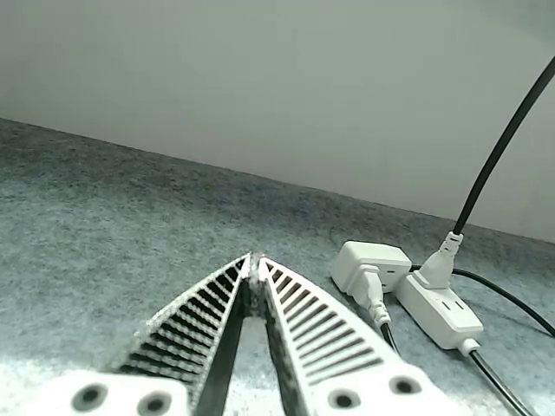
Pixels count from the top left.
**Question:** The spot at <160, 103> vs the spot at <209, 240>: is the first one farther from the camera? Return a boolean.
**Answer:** True

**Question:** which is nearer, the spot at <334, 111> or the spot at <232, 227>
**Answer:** The spot at <232, 227>

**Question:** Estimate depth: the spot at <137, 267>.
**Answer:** 21.0 centimeters

